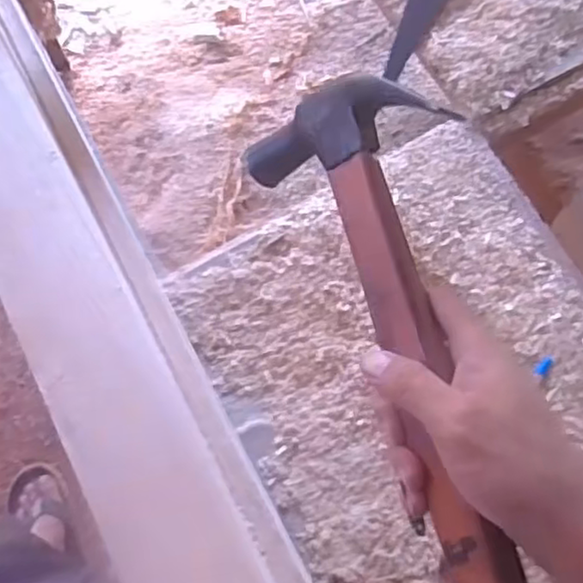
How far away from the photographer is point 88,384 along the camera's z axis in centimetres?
33.2

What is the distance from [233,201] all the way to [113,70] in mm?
458

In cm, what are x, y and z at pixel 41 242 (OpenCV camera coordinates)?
(-13.1, -2.6, 35.3)

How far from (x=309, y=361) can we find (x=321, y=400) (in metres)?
0.033

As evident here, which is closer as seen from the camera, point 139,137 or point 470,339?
point 470,339

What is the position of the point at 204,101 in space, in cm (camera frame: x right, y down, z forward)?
(-19.7, -43.1, 149.8)

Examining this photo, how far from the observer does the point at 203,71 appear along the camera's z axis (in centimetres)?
152.4

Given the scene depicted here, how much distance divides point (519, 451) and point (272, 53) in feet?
4.630

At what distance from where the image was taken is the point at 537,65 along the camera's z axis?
633 millimetres

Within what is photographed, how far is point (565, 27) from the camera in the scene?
64.2 centimetres

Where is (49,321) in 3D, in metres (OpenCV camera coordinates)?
(-0.122, 0.015, 0.340)

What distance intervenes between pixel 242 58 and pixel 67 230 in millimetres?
1293

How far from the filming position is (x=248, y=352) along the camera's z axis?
547 millimetres

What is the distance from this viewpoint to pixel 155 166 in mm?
1459

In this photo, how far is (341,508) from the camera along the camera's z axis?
1.748 feet

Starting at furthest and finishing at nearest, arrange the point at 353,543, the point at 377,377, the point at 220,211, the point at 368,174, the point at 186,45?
the point at 186,45, the point at 220,211, the point at 353,543, the point at 368,174, the point at 377,377

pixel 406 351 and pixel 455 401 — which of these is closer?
pixel 455 401

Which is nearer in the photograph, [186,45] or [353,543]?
[353,543]

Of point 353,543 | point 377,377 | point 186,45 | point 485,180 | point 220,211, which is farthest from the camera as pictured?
point 186,45

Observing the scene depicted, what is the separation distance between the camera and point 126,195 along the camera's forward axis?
4.698 feet

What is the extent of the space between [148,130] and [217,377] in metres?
1.048

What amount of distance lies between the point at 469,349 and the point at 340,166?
0.119 m

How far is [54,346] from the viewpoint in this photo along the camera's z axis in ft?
1.102
